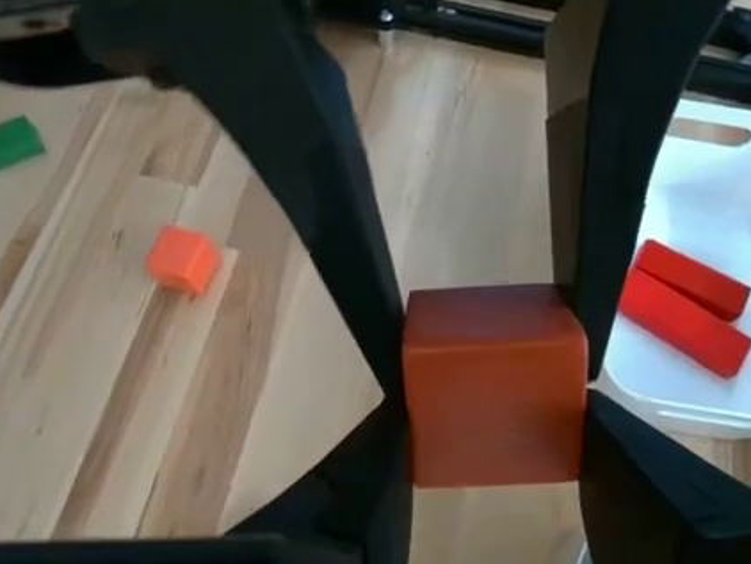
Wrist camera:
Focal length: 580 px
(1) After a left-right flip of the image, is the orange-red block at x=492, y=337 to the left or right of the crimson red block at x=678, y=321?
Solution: Right.
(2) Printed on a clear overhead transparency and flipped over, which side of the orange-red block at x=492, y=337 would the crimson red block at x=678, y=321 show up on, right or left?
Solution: Left.
